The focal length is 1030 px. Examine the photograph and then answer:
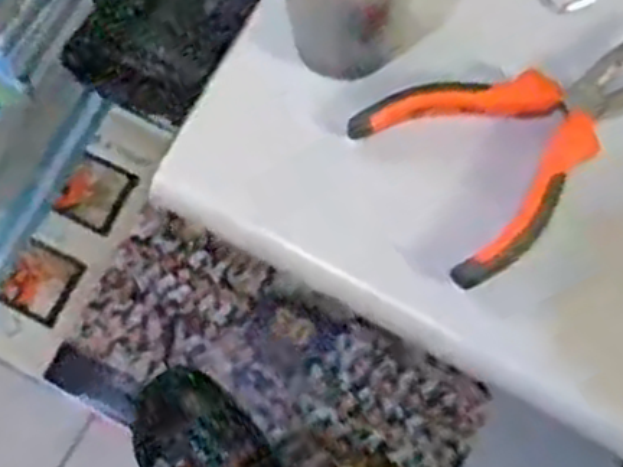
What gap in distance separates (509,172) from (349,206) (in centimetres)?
7.3

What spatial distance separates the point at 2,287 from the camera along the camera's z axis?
3.715ft

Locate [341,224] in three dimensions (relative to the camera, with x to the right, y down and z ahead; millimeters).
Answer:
(13, -5, 474)

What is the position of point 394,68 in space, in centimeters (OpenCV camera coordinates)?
(3.9, -7.9, 48.9)

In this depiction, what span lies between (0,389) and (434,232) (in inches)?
29.91

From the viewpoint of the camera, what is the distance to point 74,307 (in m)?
1.139

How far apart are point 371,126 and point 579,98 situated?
94 mm

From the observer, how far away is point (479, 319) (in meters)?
0.465

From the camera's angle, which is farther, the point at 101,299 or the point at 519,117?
the point at 101,299

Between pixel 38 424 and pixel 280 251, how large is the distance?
70.9 centimetres

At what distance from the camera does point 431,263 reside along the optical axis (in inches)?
18.53

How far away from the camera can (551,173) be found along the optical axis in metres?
0.461

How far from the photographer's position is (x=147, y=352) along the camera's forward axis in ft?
3.704

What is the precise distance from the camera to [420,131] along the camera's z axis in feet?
1.556

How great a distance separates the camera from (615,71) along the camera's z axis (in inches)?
18.92

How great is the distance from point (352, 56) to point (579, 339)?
162mm

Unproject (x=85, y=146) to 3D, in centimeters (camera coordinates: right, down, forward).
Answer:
(-26.7, -10.2, 119.1)

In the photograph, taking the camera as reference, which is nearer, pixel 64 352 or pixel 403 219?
pixel 403 219

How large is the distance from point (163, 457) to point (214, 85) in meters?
0.664

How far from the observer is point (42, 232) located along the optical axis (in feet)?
3.820
